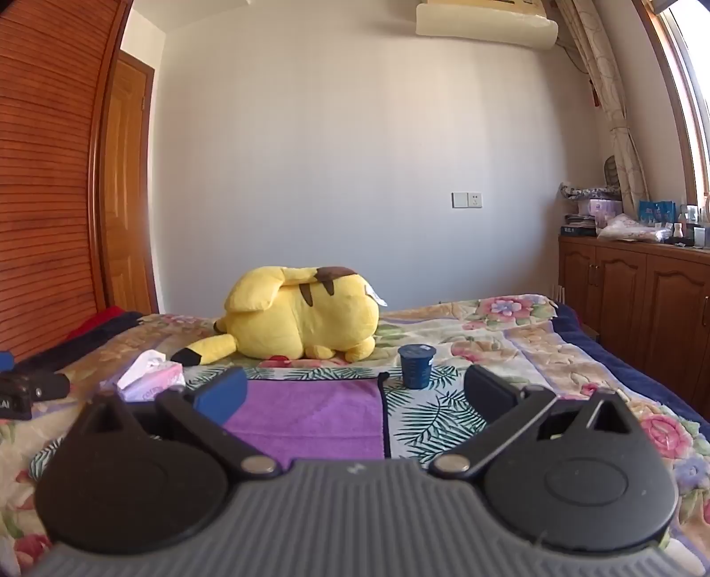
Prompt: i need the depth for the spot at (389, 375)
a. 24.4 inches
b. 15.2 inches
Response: a

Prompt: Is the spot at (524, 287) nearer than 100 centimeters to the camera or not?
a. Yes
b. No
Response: b

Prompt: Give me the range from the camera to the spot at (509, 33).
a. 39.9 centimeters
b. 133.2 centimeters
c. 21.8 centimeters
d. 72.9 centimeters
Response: b

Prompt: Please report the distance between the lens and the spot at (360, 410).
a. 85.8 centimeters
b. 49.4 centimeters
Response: b

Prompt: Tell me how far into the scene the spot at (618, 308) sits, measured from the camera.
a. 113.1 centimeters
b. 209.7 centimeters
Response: a

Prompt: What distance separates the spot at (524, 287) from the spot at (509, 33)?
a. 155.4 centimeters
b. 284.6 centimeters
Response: a

